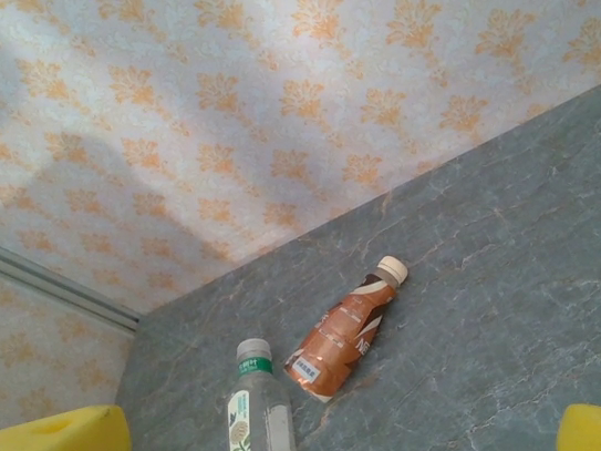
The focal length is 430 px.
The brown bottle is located 33 centimeters from the end effector's fingertips.
